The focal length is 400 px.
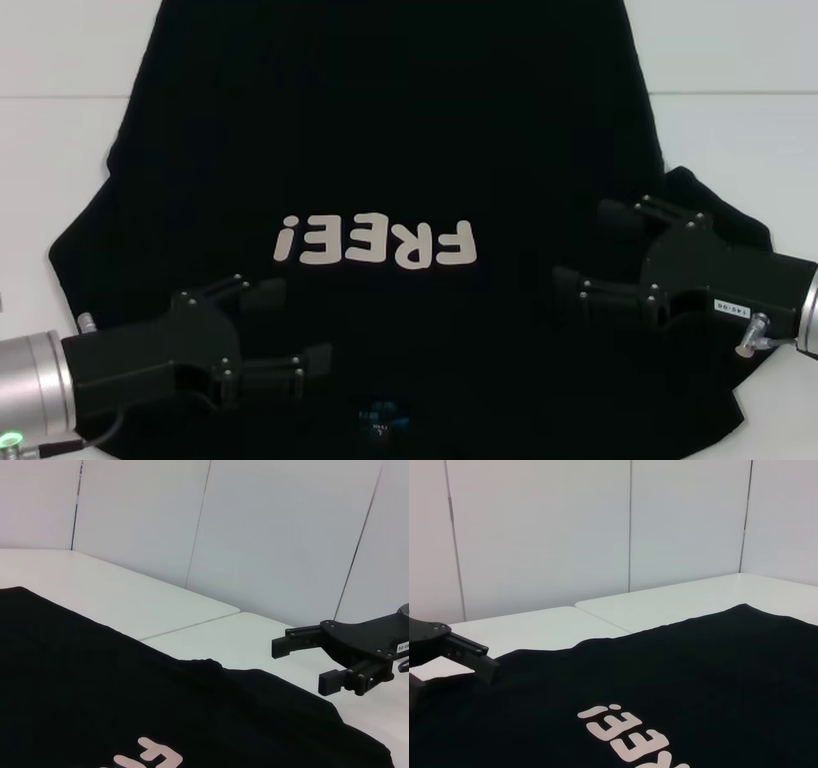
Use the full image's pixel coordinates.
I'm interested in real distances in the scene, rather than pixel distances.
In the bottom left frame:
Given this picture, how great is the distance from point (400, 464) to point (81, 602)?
2.165ft

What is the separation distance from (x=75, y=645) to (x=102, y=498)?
2.192 ft

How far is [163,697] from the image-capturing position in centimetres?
45.3

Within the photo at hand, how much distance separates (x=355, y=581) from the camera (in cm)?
85.4

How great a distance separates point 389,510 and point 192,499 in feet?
1.438

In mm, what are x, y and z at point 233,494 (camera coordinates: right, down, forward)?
(68, -277, 947)

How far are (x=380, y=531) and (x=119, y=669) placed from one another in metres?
0.607

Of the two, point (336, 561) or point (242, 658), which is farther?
point (336, 561)

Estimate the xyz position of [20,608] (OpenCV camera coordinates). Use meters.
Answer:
(-0.282, -0.009, 0.625)

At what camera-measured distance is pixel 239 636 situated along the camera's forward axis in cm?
74.7

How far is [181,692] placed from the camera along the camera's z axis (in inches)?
18.60

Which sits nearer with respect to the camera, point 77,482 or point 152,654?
point 152,654

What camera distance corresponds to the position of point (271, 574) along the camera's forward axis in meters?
0.929

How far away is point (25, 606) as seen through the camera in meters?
0.639

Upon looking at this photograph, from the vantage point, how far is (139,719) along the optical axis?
401mm

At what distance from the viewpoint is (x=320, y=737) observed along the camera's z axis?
43.8 cm

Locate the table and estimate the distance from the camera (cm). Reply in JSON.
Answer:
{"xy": [124, 596], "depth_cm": 82.1}

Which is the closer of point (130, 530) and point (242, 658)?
point (242, 658)
